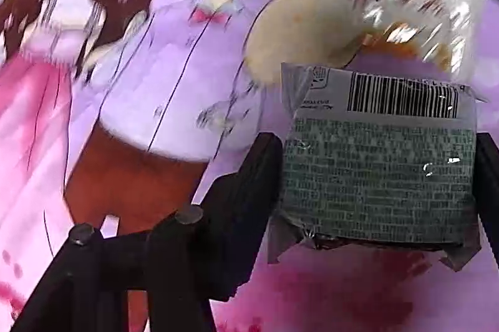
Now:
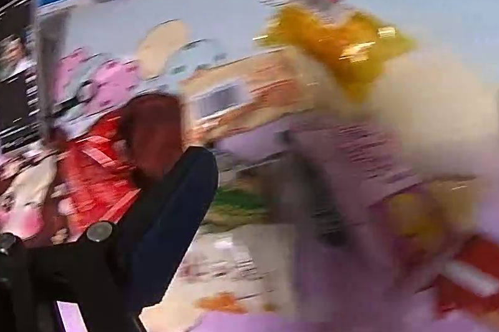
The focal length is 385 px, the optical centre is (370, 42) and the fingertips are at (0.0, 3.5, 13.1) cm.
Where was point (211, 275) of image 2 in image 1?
[388, 1]
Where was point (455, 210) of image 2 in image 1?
out of view
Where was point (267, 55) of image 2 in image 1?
out of view
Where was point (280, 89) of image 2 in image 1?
out of view
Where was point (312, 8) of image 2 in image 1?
out of view
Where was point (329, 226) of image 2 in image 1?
out of view
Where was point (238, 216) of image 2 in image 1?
out of view
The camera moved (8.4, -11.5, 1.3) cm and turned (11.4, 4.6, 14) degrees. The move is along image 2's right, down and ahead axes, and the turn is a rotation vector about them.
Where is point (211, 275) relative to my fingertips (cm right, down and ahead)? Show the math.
In image 1: (388, 1)
Lens distortion: too large to triangulate
Estimated depth: about 17.5 cm
Right of the camera: about -9.0 cm
Down from the camera: about 13.2 cm
Offset = (right, down, depth) - fingertips = (-9.0, 13.2, 17.5) - (0.0, 3.5, 13.1) = (-9.0, 9.7, 4.4) cm
If I closed now, would that point be between the fingertips? no
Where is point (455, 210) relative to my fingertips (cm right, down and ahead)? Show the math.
In image 1: out of view, so can't triangulate
Estimated depth: about 20.1 cm
Right of the camera: about 4.8 cm
Down from the camera: about 9.6 cm
Offset = (right, down, depth) - fingertips = (4.8, 9.6, 20.1) - (0.0, 3.5, 13.1) = (4.8, 6.1, 7.0) cm
If I closed now, would that point be between the fingertips? no
